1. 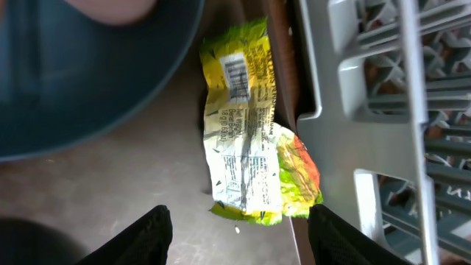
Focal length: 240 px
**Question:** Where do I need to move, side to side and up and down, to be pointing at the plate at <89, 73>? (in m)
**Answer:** Roughly 0.092 m left and 0.040 m up.

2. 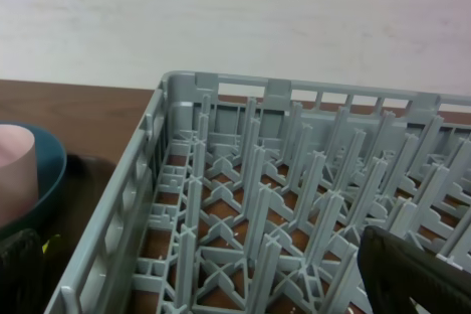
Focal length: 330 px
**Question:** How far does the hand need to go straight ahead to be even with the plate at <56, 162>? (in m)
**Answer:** 0.221 m forward.

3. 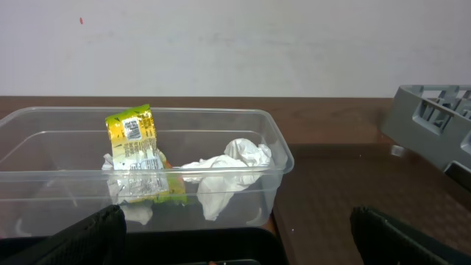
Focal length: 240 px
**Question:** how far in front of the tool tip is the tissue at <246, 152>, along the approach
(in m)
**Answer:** About 0.198 m.

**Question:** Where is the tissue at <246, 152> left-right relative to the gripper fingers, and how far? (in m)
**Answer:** Probably 0.012 m right.

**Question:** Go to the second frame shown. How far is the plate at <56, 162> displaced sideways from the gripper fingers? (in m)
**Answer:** That's 0.142 m left.

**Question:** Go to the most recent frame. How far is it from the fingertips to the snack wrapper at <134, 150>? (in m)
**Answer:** Distance is 0.215 m.

